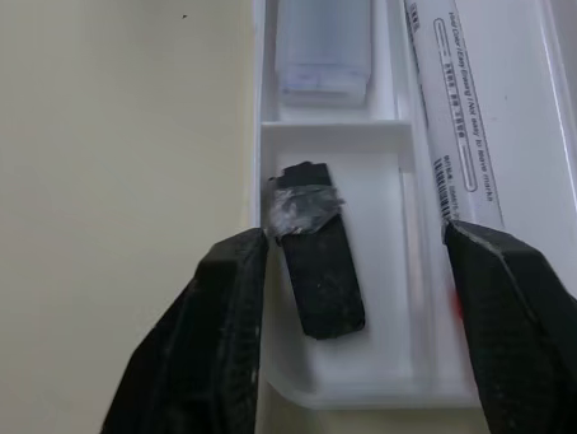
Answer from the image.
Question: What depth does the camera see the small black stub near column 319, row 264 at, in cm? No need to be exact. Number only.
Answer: 11

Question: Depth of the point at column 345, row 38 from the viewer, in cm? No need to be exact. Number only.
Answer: 13

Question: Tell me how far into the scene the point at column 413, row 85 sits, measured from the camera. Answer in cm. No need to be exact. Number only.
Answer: 13

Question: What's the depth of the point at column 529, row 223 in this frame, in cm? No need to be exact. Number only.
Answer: 13

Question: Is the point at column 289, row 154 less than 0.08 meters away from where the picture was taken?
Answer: No.

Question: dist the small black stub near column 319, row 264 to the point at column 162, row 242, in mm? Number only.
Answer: 43

